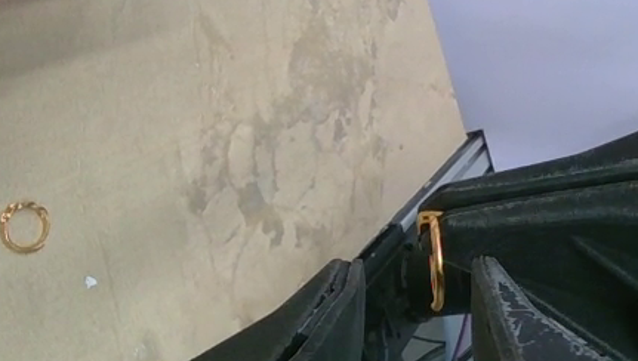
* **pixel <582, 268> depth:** 161 millimetres.
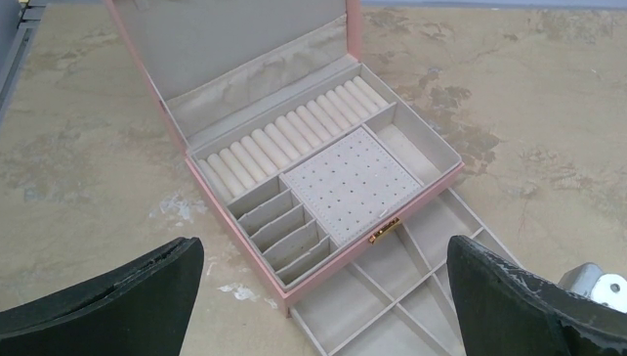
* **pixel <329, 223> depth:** 391 millimetres.
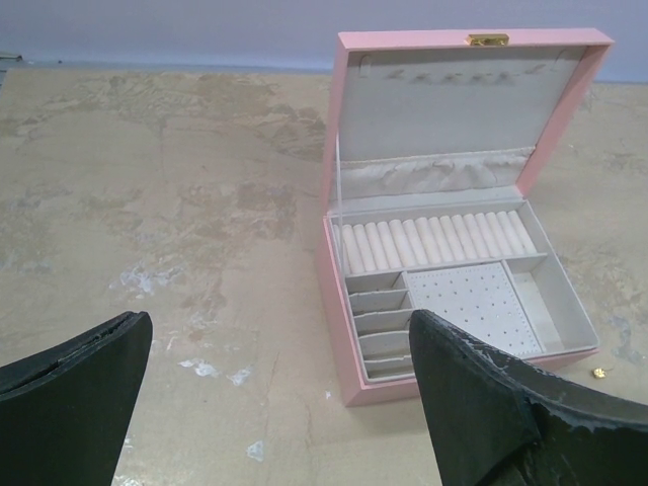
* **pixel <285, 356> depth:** 438 millimetres.
